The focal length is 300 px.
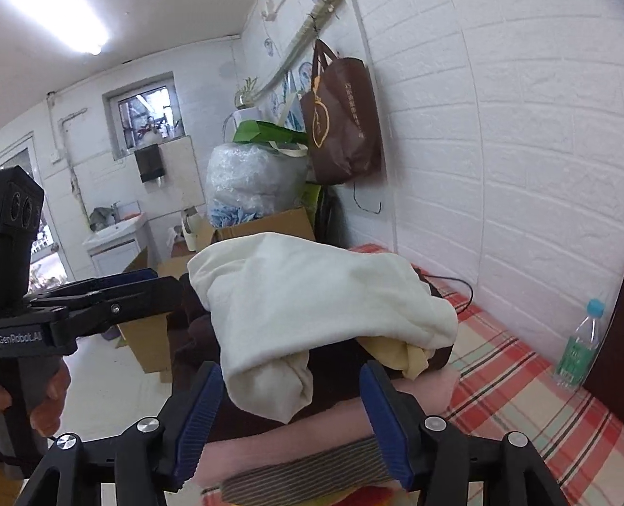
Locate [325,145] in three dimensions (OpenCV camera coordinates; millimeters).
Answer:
(43, -318, 837)

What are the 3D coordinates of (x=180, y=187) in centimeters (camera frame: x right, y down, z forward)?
(-97.8, -52.0, 205.5)

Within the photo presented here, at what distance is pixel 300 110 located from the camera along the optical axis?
109.7cm

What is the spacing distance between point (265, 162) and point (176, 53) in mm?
1609

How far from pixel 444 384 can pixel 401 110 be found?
2.176 feet

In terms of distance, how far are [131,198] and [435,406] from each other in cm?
232.6

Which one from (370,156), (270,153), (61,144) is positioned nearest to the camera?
(370,156)

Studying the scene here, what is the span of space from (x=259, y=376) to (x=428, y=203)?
0.664 metres

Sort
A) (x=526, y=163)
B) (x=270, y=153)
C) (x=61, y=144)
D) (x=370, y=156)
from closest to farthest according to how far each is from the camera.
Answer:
(x=526, y=163)
(x=370, y=156)
(x=270, y=153)
(x=61, y=144)

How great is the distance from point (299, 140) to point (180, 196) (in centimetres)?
139.1

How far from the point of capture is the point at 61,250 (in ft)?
5.847

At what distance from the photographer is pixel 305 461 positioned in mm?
192

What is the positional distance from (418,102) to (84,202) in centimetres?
230.7

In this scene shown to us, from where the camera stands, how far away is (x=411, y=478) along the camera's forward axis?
0.197 feet

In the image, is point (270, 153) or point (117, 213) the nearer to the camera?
point (270, 153)

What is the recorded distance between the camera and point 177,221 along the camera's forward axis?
83.20 inches

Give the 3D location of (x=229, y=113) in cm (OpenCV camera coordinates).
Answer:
(-59.2, -106.8, 200.8)

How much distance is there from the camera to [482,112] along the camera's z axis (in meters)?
0.456

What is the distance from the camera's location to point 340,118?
2.487 feet

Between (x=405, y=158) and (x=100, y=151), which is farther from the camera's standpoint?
(x=100, y=151)

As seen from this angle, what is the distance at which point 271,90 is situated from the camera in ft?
4.991

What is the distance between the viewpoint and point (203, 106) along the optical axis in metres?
1.932

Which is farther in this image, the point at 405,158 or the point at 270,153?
the point at 270,153
